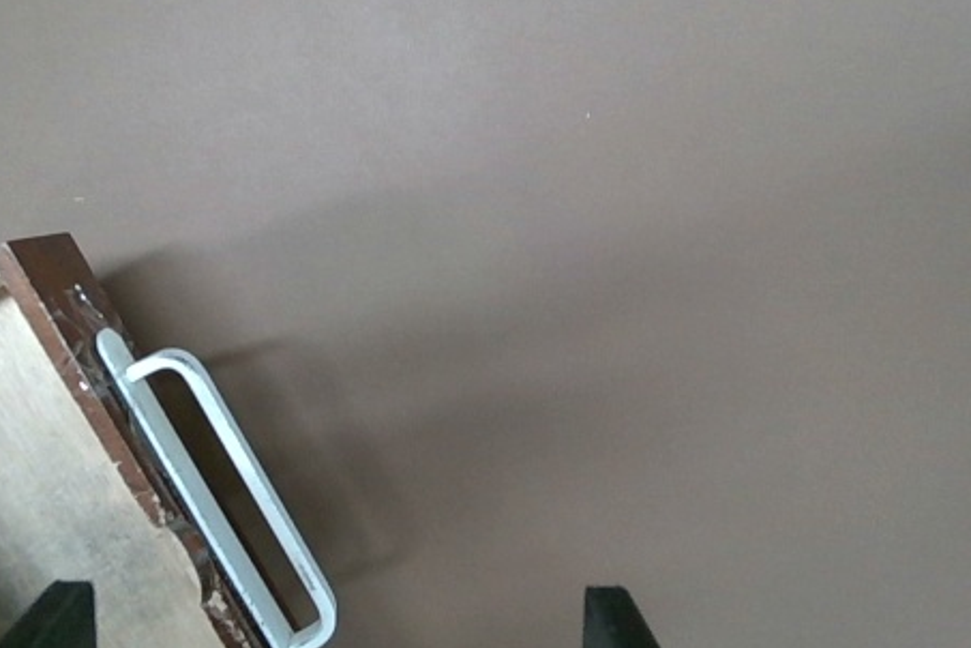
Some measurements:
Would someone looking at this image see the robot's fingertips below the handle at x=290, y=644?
No.
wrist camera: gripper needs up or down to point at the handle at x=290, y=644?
Shift down, then it points at the handle.
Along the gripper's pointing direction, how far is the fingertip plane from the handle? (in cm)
20.1 cm in the pointing direction.
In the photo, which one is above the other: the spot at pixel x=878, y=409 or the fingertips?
The spot at pixel x=878, y=409 appears above the fingertips in the photo.
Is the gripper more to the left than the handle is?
no
